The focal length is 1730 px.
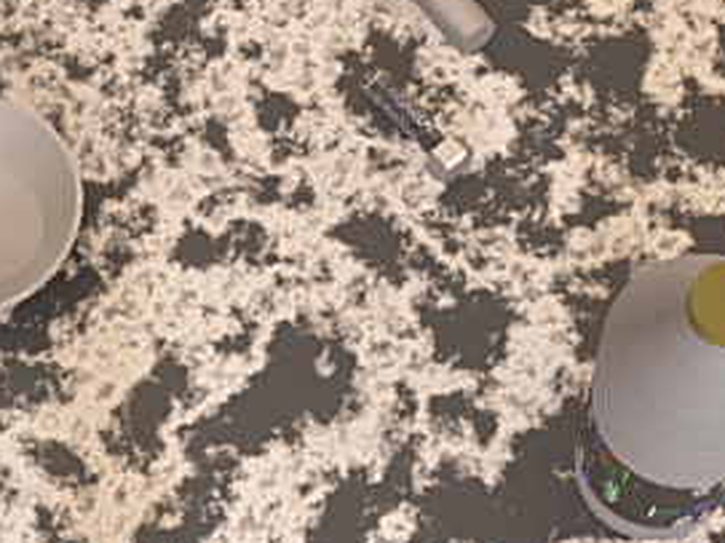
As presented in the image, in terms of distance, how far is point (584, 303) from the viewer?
97.0 centimetres

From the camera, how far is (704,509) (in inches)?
33.57

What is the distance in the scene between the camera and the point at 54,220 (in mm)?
995

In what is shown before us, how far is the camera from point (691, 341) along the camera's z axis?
26.16 inches

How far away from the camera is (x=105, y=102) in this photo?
40.39 inches

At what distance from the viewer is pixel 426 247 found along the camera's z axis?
0.986m
